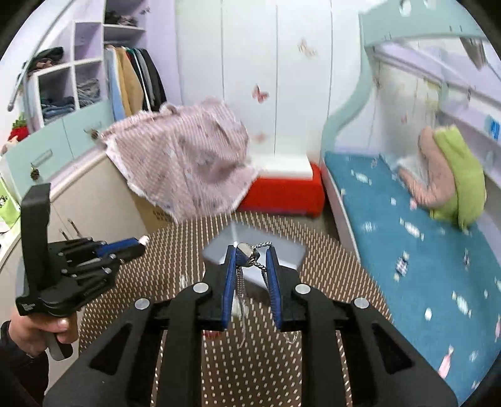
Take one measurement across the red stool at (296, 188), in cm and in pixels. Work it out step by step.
True size ≈ 50.8 cm
Endpoints: (251, 185), (323, 191)
Size in pixels = √((323 − 251)² + (191 − 185)²) = 72 px
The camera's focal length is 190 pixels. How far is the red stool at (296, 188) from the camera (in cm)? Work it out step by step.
Distance = focal length × true size ÷ size in pixels = 190 × 50.8 ÷ 72 = 134.1 cm
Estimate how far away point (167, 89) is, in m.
1.203
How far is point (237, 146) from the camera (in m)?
1.197
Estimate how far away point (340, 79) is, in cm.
108.5
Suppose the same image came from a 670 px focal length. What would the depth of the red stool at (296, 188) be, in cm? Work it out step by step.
Distance = focal length × true size ÷ size in pixels = 670 × 50.8 ÷ 72 = 472.7 cm
